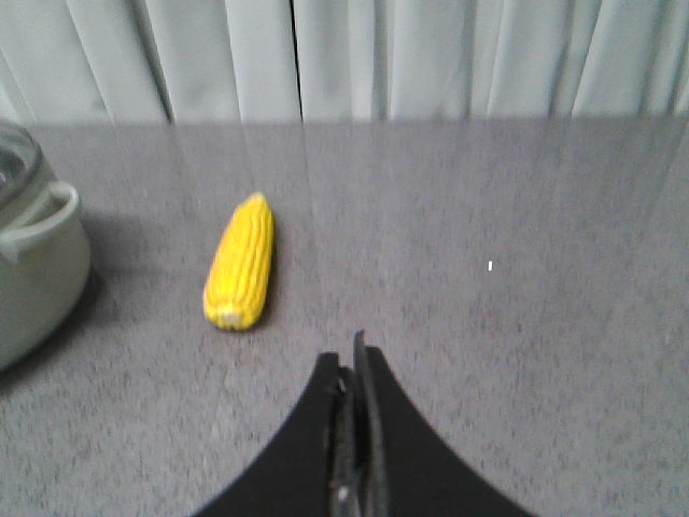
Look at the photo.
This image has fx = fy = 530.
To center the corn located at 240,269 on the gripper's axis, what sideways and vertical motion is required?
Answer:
left by 9.0 centimeters; down by 10.5 centimeters
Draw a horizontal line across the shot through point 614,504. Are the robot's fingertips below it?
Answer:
no
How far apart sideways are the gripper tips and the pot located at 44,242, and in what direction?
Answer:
left by 23.0 centimeters
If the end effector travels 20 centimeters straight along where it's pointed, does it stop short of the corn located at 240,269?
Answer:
yes
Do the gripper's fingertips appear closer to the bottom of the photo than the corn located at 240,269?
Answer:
yes
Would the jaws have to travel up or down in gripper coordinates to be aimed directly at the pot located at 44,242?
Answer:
down
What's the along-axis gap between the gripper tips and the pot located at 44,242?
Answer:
28.1 centimeters
